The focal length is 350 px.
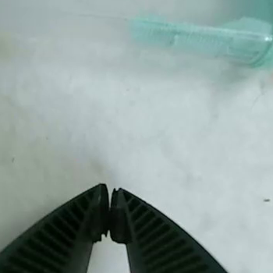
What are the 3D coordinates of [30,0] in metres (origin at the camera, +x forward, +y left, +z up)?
(0.187, 0.056, 0.071)

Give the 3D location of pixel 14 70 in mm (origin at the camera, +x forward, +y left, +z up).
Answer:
(182, 63, 34)

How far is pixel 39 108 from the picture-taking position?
0.595 ft

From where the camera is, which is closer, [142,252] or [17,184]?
[142,252]

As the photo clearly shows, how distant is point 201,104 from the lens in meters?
0.192

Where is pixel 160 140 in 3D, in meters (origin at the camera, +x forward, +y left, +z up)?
(0.187, -0.012, -0.002)

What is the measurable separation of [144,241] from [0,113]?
0.112 meters

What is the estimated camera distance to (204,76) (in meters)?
0.194

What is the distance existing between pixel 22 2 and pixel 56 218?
125 millimetres

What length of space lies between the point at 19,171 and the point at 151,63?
8.9cm

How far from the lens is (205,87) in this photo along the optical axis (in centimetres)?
19.3

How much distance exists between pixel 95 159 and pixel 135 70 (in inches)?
2.04

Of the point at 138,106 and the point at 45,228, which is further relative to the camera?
the point at 138,106

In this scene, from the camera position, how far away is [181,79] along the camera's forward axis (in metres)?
0.193

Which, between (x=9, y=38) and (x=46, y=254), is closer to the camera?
(x=46, y=254)

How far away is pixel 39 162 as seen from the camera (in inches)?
6.98

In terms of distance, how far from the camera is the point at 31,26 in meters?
0.186

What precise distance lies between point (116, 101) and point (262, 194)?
9.1 cm

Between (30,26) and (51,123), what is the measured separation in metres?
0.053

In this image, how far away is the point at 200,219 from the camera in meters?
0.184

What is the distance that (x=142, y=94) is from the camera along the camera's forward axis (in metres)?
0.189
